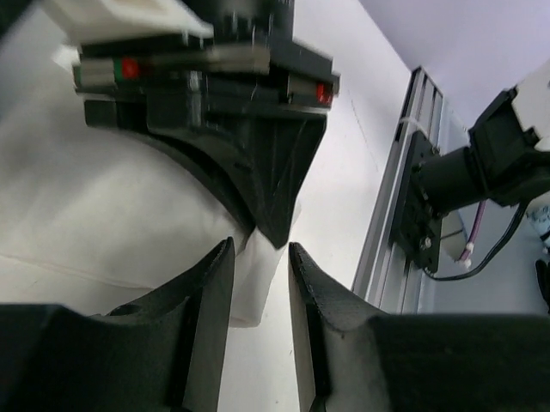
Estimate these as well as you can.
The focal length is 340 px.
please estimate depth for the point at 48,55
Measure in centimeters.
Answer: 17.7
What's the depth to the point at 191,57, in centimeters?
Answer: 10.0
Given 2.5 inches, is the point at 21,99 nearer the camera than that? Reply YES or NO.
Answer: NO
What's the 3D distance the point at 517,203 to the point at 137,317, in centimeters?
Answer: 36.4
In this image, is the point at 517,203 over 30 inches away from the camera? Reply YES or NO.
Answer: NO
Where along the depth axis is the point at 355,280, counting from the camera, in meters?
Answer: 0.275
